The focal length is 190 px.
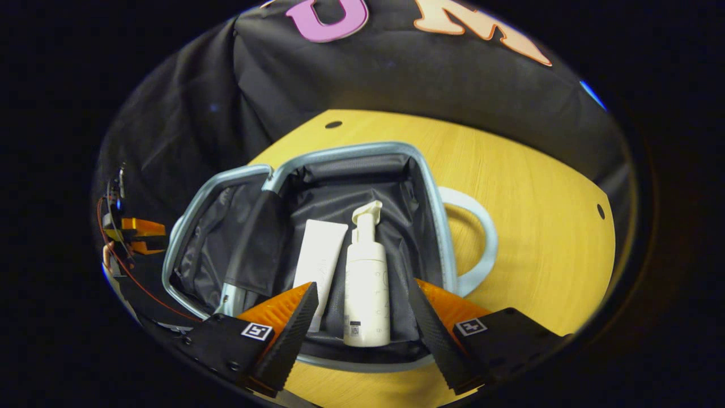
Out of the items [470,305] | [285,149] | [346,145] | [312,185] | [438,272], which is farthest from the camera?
[285,149]

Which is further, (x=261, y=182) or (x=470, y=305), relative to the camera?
(x=261, y=182)

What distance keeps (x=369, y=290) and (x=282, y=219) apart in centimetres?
16.7

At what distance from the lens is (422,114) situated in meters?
0.455

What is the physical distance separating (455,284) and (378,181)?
216mm

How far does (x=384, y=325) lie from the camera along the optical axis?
14.5 cm

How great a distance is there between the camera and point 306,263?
219 millimetres

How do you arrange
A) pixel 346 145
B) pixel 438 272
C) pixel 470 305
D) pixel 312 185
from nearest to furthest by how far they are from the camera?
1. pixel 470 305
2. pixel 438 272
3. pixel 346 145
4. pixel 312 185

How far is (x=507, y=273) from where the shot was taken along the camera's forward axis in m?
0.180

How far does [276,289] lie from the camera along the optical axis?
0.190 metres

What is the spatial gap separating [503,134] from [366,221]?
0.490 m

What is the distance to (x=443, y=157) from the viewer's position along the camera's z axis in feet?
1.125

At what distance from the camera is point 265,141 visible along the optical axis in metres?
0.827

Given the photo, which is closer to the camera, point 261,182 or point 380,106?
point 261,182

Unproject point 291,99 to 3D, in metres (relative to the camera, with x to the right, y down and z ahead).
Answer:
(-0.301, -0.533, 0.597)

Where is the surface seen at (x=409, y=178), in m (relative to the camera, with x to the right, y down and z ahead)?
(0.075, -0.057, 0.281)

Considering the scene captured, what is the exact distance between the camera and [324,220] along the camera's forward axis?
0.885ft

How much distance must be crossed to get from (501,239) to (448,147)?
0.260m

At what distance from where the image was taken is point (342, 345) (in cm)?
15.1

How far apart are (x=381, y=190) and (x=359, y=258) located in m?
0.144

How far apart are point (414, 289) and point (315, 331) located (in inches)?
5.47

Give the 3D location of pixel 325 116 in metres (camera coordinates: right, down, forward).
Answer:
(-0.138, -0.394, 0.585)
